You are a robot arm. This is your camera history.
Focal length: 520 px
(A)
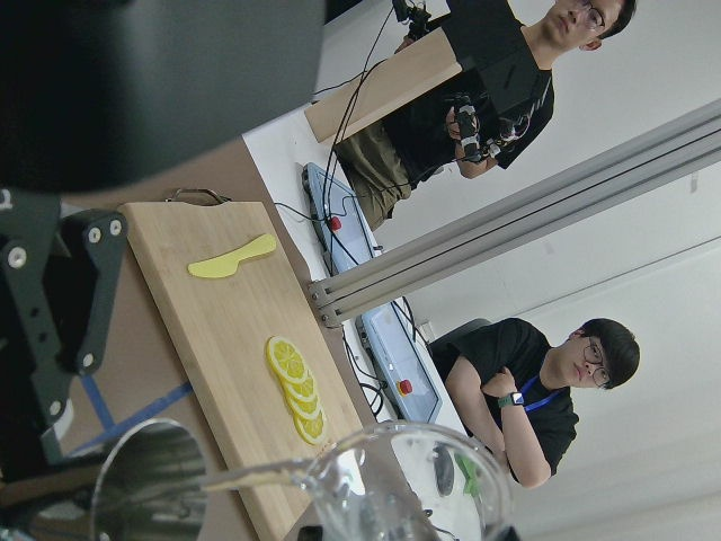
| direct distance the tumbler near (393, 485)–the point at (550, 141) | 2.46 m. |
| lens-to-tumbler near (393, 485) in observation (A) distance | 0.15 m. |
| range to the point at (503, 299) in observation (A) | 2.56 m. |
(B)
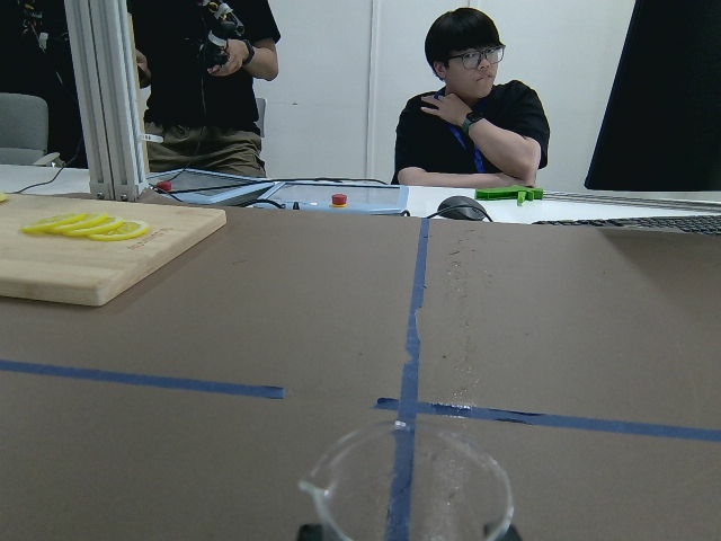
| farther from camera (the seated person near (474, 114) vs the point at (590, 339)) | The seated person near (474, 114). |
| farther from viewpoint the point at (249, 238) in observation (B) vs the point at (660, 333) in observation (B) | The point at (249, 238) in observation (B). |
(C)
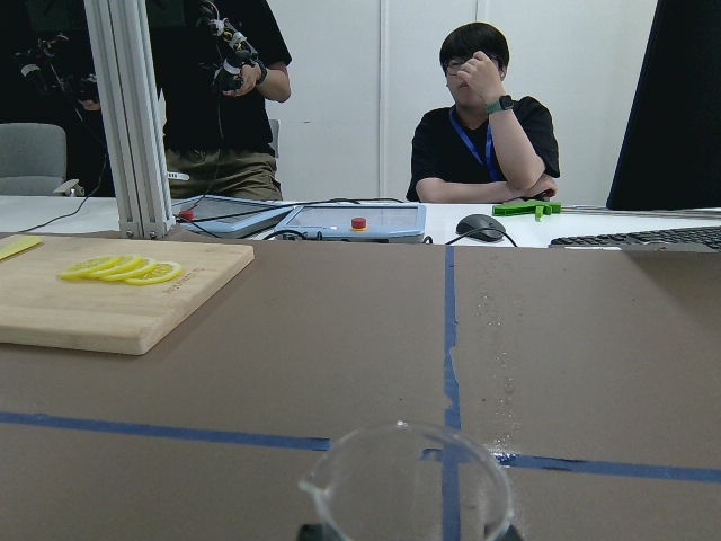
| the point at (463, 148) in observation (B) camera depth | 1.51 m. |
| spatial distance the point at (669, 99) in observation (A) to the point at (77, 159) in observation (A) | 2.62 m. |
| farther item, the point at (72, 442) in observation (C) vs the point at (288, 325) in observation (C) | The point at (288, 325) in observation (C). |
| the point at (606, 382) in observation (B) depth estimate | 0.32 m. |
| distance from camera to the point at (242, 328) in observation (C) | 0.45 m. |
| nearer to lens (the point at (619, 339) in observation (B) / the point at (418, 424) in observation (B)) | The point at (418, 424) in observation (B). |
